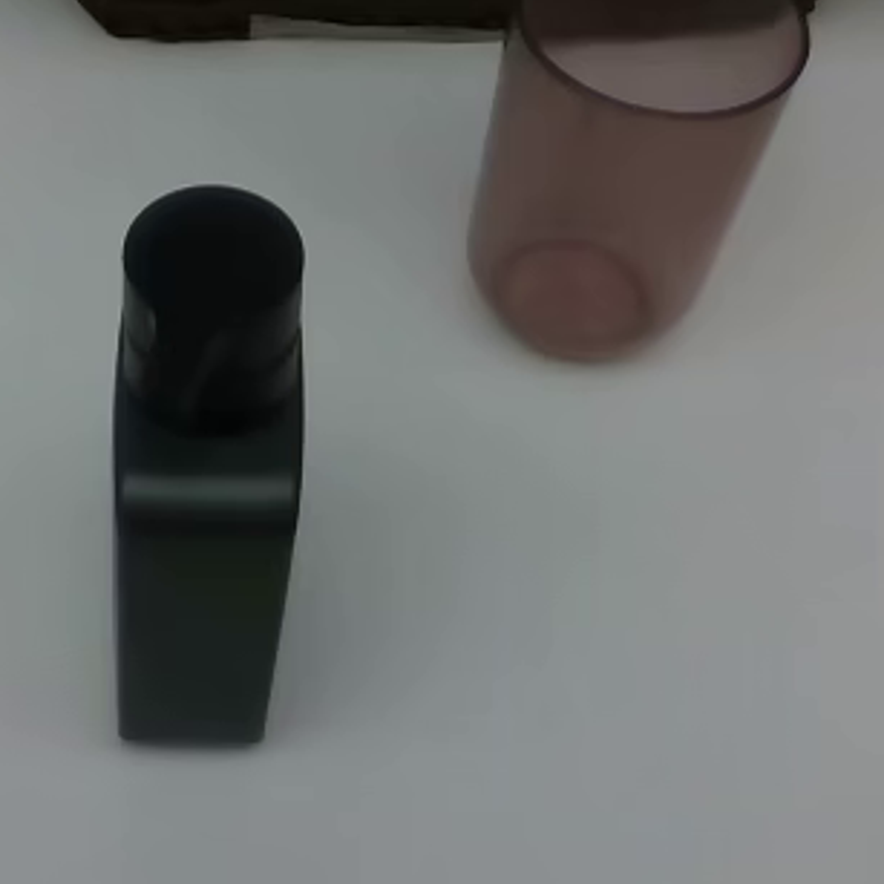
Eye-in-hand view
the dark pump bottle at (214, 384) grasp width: 0.032m
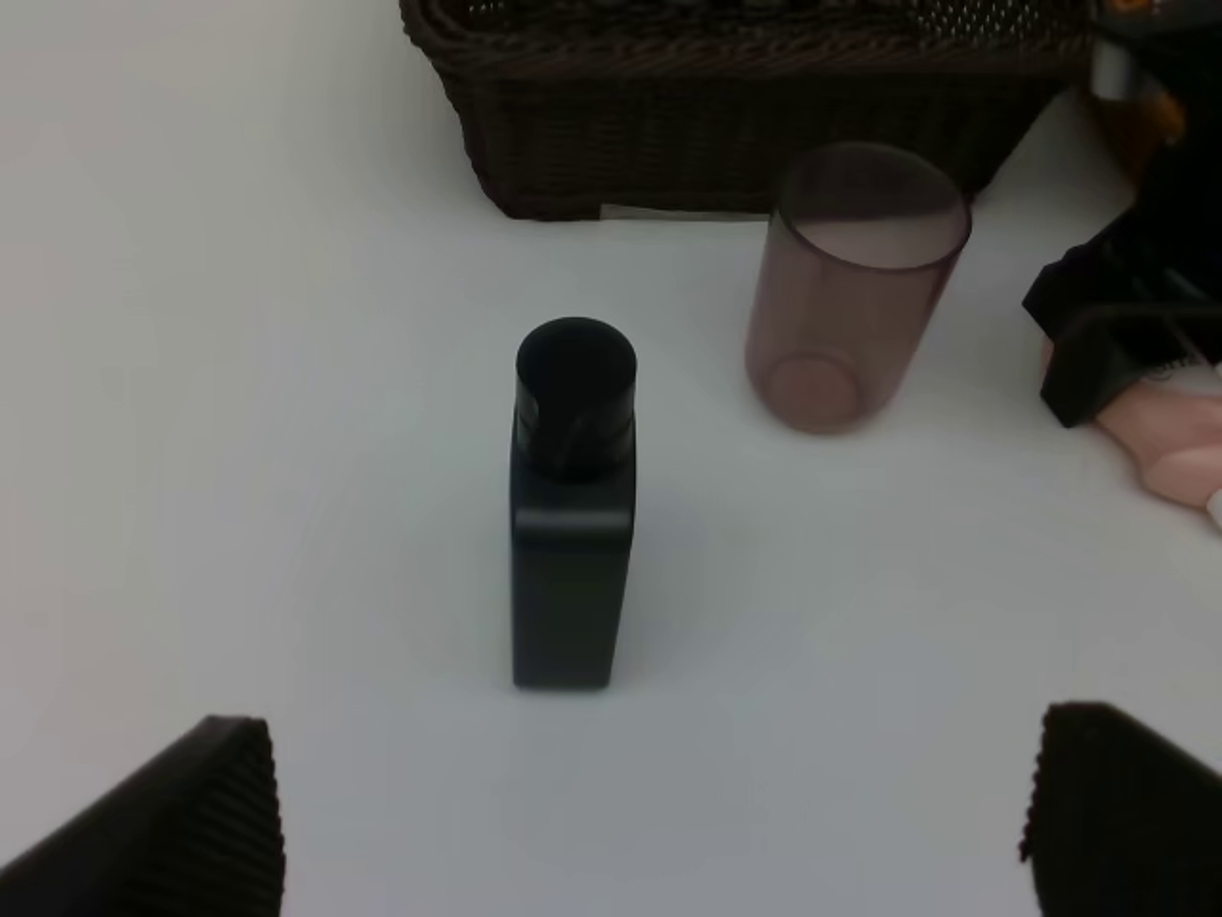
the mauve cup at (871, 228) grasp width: 0.062m
